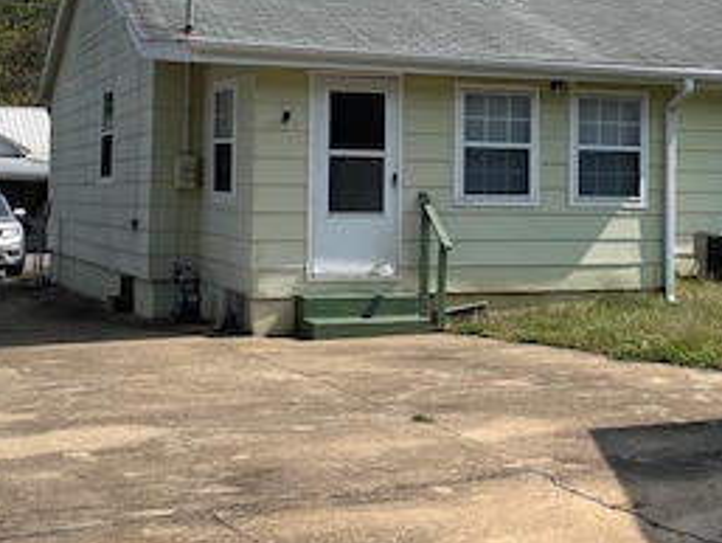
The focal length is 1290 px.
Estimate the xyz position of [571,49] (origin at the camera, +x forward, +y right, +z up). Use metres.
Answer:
(14.11, 2.34, 2.46)

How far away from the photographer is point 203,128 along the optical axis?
47.9 feet

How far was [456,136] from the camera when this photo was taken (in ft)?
44.4

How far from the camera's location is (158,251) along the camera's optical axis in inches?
582

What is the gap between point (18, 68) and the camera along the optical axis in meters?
53.4

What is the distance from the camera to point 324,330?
1260cm

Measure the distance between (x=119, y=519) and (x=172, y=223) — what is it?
29.7 ft

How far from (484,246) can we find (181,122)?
12.2 ft

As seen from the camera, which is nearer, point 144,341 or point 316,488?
point 316,488

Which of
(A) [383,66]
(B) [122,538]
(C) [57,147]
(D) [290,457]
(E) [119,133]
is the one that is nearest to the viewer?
(B) [122,538]

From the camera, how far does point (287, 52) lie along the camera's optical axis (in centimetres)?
1227

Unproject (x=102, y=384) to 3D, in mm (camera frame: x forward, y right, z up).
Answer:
(10047, -1939, -835)

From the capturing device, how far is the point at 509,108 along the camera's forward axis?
13.8 m

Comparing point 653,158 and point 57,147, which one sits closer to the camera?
point 653,158

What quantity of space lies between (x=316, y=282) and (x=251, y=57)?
7.70ft

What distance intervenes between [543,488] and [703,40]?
1093cm

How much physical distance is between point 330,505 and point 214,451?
1.44m

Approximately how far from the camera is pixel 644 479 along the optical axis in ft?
21.1

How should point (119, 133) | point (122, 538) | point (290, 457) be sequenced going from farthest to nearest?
point (119, 133), point (290, 457), point (122, 538)

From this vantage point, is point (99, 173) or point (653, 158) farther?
point (99, 173)

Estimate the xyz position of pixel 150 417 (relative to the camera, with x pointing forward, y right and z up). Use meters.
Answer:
(8.49, -1.33, -0.92)

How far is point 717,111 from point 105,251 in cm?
803

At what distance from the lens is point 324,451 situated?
23.9 feet
